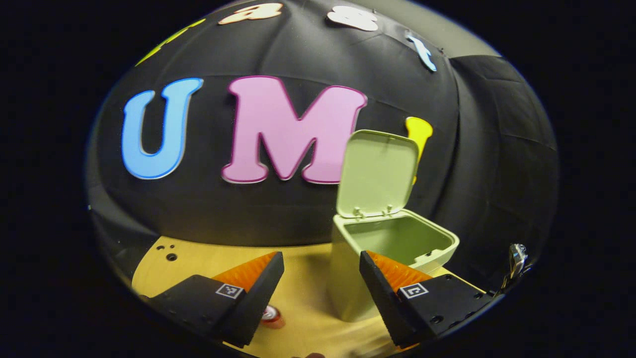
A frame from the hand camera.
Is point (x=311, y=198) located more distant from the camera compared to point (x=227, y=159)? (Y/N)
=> Y
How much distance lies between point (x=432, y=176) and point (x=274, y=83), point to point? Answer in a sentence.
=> The direct distance between point (x=432, y=176) and point (x=274, y=83) works out to 677 mm.
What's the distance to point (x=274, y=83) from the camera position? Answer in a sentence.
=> Point (x=274, y=83) sits 303 mm from the camera.
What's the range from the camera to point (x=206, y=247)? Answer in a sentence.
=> From the lens, point (x=206, y=247) is about 472 mm away.
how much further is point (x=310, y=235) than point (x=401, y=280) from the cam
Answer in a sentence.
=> The distance from the camera to point (x=310, y=235) minus the distance to point (x=401, y=280) comes out to 459 mm.
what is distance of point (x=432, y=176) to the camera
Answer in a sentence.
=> In this image, the depth of point (x=432, y=176) is roughly 545 mm.
